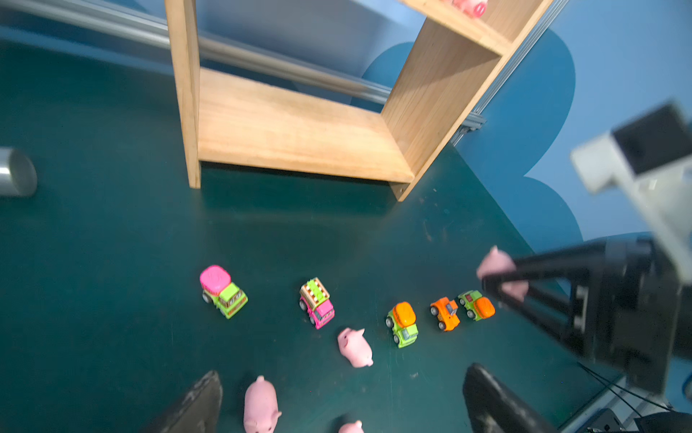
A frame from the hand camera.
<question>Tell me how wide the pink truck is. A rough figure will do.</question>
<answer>approximately 36mm</answer>
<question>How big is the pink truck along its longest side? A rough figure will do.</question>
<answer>approximately 53mm</answer>
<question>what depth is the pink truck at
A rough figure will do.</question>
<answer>approximately 290mm</answer>
